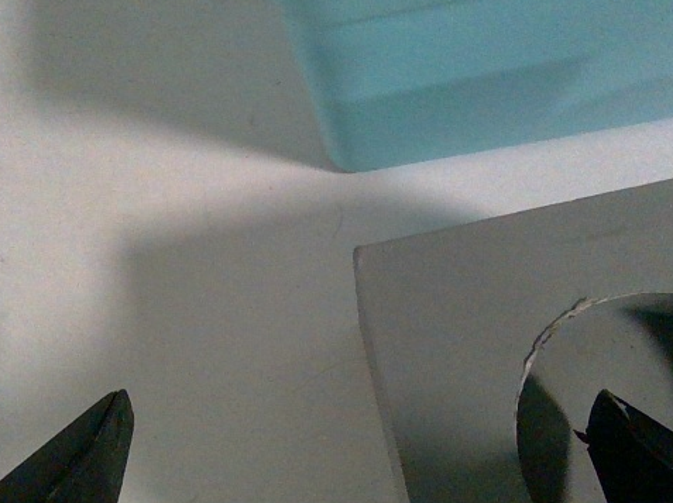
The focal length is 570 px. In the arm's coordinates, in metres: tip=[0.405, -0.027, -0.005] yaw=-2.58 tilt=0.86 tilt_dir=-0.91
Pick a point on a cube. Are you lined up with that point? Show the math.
Cube: at (453, 341)
Going straight down, the gripper lands at: (350, 428)
Offset right in the image ≈ 0.020 m
Offset up in the image ≈ 0.009 m
Image right, in the arm's axes = (cos(yaw), sin(yaw)) = (cos(-2.58), sin(-2.58)) = (-0.846, -0.533)
Image up, in the arm's axes = (-sin(yaw), cos(yaw)) = (0.533, -0.846)
Move = offset right · image right + offset up · image up = 0.020 · (-0.846, -0.533) + 0.009 · (0.533, -0.846) = (-0.012, -0.018) m
New position = tip + move = (0.405, -0.027) + (-0.012, -0.018) = (0.393, -0.045) m
Length of the move = √((-0.012)² + (-0.018)²) = 0.022 m
Lined up (within 0.02 m)? 0.022 ≥ 0.02, so no
